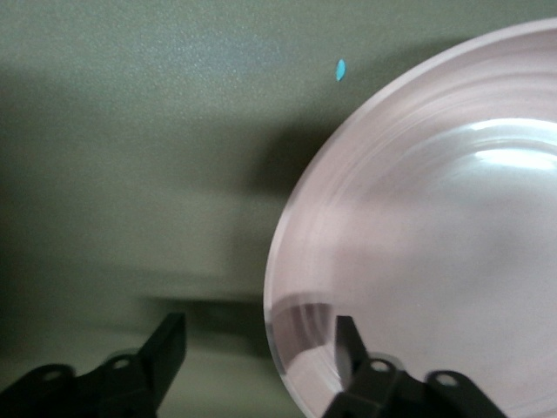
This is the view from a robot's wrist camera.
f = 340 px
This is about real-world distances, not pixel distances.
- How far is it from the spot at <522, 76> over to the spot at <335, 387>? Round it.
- ~6 inches
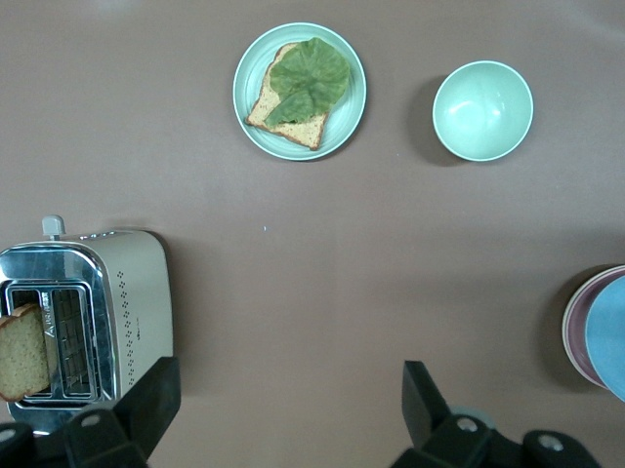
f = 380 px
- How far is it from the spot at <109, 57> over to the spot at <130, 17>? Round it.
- ~3 inches
